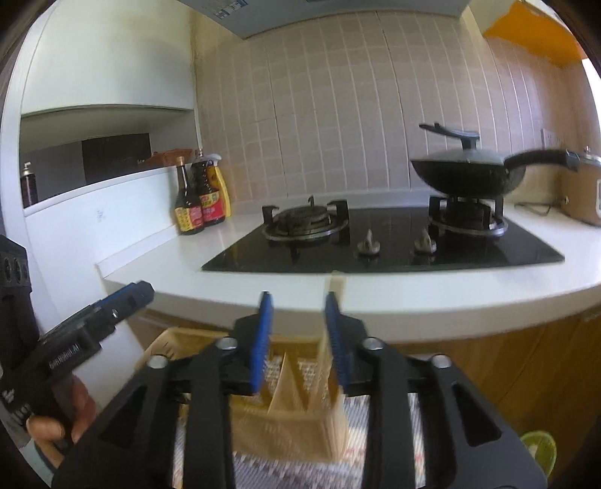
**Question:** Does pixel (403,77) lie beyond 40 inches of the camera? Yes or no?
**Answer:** No.

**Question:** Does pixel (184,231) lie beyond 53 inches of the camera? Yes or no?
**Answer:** No.

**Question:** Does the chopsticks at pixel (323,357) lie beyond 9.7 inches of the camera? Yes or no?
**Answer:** No.

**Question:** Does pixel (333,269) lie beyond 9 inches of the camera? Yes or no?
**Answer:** Yes.

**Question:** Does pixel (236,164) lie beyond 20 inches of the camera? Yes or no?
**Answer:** Yes.

